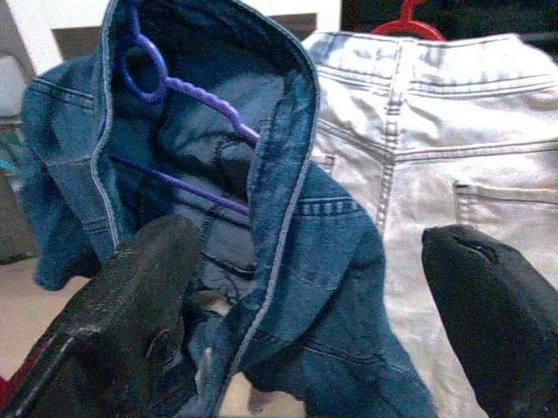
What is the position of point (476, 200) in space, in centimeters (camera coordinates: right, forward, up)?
(14.8, 26.7, 0.6)

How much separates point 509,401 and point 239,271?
20.3 centimetres

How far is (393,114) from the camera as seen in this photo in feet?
0.887

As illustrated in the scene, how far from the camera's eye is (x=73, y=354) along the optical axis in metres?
0.056

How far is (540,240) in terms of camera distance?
26.8 cm

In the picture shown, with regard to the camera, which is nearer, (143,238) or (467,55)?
(143,238)

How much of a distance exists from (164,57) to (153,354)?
211 millimetres

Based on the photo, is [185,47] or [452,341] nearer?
[452,341]

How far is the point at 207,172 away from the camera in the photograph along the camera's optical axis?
0.798 ft

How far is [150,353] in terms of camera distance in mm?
72

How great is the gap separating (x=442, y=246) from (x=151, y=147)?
21.5 cm

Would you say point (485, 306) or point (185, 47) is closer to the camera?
point (485, 306)

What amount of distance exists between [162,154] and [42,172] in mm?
126

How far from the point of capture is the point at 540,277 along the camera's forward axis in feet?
0.225

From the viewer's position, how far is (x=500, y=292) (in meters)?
0.071

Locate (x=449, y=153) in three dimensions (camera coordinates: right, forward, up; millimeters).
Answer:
(126, 265, 41)

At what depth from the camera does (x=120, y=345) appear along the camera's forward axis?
6.2 cm
